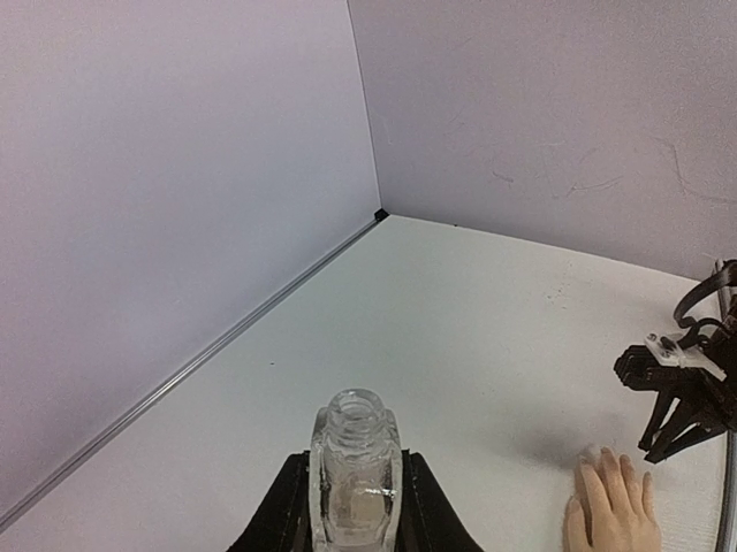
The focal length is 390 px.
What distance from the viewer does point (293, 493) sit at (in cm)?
6.9

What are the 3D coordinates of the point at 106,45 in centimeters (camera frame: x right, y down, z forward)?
(-32.8, -29.1, 38.0)

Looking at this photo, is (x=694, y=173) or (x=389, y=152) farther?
(x=389, y=152)

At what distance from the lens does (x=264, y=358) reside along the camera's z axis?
0.56 m

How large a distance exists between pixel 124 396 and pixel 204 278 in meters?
0.23

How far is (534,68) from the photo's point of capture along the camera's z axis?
1.848 ft

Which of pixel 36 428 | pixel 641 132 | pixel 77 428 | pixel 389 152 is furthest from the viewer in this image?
pixel 389 152

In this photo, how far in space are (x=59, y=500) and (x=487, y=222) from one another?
2.953 ft

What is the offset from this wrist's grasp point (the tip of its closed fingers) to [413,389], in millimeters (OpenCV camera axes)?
(69, 99, 378)

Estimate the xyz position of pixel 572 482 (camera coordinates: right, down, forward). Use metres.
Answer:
(0.218, 0.218, 0.318)

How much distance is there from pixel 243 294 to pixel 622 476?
62.0cm

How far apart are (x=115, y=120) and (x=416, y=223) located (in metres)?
0.62

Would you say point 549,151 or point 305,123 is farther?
point 305,123

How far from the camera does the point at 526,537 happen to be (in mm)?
284

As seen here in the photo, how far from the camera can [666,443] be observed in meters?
0.24

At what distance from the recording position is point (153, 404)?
514mm

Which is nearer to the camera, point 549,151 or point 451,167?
point 549,151

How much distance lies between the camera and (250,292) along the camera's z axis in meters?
0.68

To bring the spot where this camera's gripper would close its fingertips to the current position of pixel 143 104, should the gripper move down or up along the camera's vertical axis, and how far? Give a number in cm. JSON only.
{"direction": "up", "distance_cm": 27.7}

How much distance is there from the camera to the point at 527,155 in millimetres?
657

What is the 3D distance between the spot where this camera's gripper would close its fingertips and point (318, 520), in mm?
31

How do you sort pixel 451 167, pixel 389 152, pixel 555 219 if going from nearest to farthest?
pixel 555 219 → pixel 451 167 → pixel 389 152

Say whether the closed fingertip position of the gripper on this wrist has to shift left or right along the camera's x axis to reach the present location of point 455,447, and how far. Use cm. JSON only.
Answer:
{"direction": "right", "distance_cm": 10.5}

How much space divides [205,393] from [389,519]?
523 mm

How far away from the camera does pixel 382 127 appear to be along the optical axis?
2.694ft

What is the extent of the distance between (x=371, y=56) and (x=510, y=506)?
0.81 metres

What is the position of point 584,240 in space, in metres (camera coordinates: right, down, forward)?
(0.431, -0.053, 0.664)
